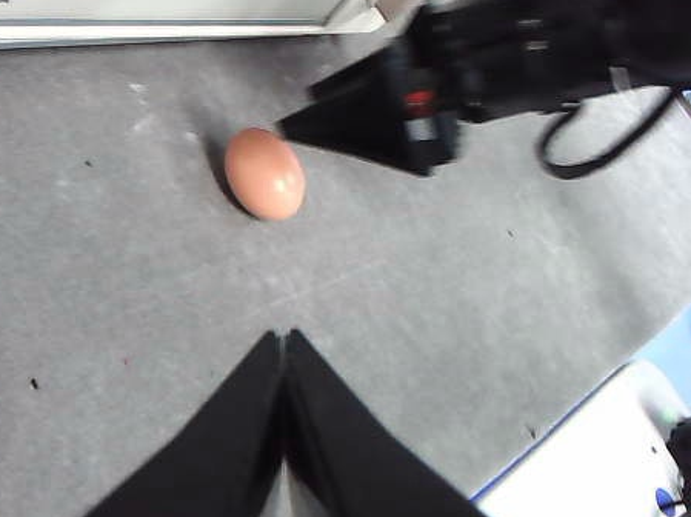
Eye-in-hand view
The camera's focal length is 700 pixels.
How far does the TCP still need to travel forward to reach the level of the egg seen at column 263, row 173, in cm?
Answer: Roughly 27.5 centimeters.
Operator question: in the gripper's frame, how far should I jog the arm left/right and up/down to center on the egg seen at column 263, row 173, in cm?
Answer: Left by 1.3 centimeters, down by 6.6 centimeters.
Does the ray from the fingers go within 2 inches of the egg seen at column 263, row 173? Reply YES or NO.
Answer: NO.
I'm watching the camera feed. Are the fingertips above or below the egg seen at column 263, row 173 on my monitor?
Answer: Below.
